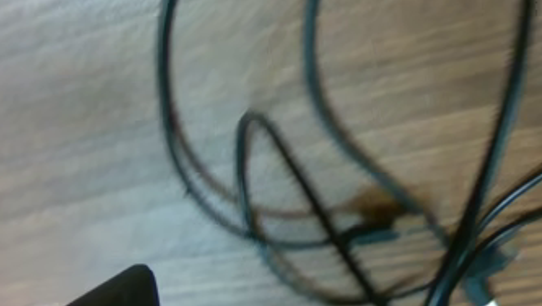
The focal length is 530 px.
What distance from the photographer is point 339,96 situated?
0.195 m

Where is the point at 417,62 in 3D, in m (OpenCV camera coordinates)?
(0.052, -0.032, 0.182)

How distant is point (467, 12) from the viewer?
16.9cm

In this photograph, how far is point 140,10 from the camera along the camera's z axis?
19.4 cm

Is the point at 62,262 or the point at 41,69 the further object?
the point at 62,262

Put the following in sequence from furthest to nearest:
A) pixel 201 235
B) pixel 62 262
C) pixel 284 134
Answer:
pixel 62 262, pixel 201 235, pixel 284 134

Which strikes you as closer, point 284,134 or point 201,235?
point 284,134

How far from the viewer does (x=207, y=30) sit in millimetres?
192

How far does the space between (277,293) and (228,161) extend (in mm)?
72

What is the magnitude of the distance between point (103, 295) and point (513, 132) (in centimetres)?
15.6

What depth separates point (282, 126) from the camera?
0.678 feet

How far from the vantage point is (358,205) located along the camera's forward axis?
8.62 inches

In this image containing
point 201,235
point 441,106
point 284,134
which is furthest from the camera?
point 201,235

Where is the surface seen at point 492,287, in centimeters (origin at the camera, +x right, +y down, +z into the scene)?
(9.8, 6.0, 22.7)

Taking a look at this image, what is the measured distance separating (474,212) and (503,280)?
0.132 feet

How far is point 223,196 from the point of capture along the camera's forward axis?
230 millimetres

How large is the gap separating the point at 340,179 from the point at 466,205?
0.172 ft

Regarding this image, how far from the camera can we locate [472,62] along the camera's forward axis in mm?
177

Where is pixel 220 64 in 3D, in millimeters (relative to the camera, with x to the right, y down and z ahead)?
(-18, -33, 198)

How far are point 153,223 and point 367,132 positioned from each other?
10.4 centimetres

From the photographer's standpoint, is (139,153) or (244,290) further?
(244,290)

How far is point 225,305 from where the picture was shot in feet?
0.863

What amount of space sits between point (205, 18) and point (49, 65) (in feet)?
0.215
